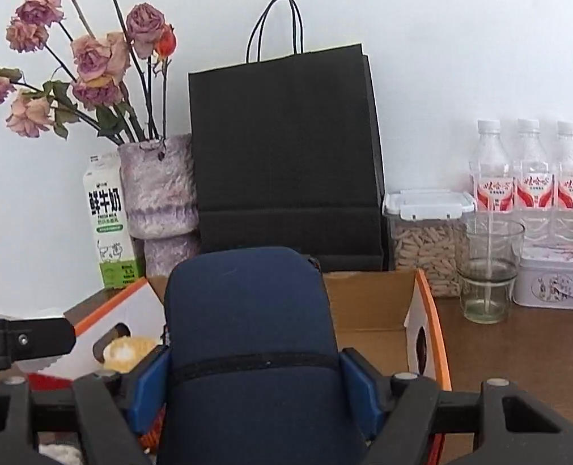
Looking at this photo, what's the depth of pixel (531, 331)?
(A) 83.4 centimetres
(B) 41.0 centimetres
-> B
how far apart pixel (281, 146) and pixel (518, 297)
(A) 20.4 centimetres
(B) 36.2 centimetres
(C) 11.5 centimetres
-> B
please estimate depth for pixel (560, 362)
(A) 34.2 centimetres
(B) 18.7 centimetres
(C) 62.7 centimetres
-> A
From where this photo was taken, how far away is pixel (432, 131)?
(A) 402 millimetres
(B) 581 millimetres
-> B
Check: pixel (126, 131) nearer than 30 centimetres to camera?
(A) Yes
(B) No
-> B
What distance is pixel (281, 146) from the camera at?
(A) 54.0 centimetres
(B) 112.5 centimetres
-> A
